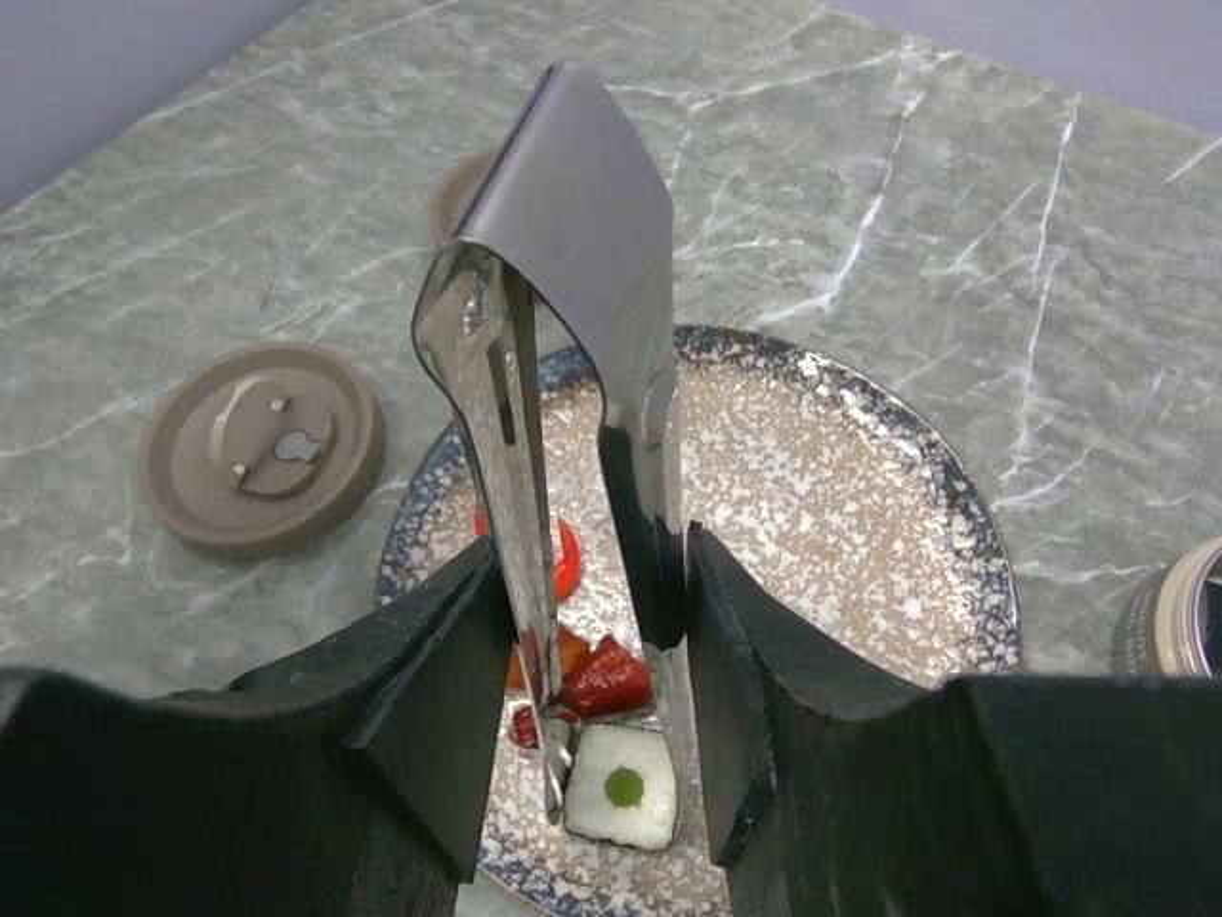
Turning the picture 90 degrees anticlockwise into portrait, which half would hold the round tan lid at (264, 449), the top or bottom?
bottom

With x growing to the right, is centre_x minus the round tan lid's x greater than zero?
yes

